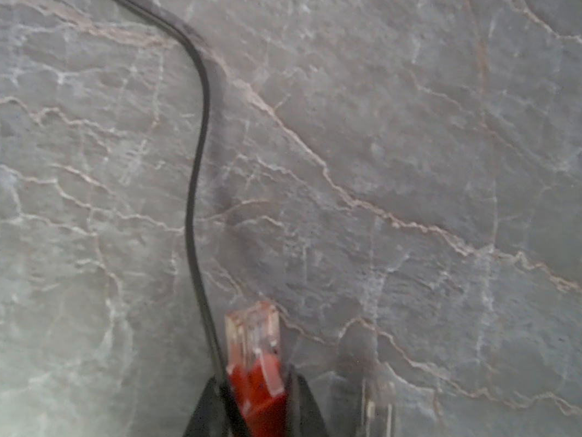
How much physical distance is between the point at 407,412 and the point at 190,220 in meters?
0.08

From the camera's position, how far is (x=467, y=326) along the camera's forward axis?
117 mm

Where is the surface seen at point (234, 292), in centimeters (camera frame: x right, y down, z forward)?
(-1.5, 1.8, 9.8)

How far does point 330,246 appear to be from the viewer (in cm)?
10.4

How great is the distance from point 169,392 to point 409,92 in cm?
10.0

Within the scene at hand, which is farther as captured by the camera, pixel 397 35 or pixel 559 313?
pixel 559 313

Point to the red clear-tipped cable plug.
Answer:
[253,349]

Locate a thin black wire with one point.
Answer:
(199, 156)

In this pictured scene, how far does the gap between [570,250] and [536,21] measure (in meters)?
0.07

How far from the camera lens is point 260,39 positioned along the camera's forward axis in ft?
0.31

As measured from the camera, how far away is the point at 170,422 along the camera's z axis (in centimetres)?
9.7

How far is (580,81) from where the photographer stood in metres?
0.12

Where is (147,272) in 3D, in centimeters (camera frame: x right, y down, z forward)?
(-3.7, 1.3, 9.2)

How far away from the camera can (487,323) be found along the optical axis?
119 millimetres

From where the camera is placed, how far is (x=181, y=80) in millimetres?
89

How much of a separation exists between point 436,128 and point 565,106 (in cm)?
4.4

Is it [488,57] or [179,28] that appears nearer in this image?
[179,28]

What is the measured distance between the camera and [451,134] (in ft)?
0.36

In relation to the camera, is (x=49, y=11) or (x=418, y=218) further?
(x=418, y=218)
